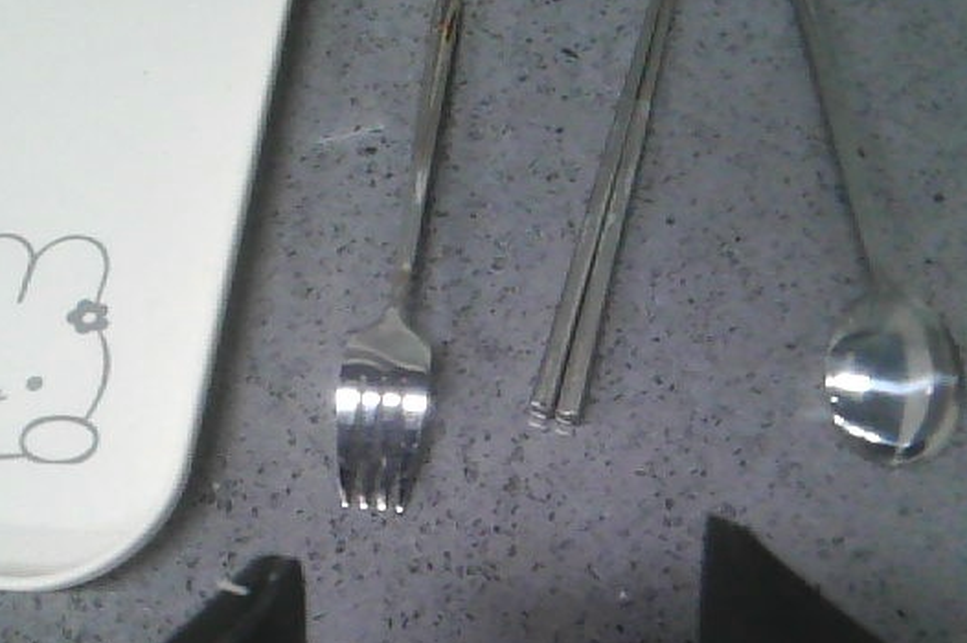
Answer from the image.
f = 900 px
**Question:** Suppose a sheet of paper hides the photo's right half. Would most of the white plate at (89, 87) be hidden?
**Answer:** no

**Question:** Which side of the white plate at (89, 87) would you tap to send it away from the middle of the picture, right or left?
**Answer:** right

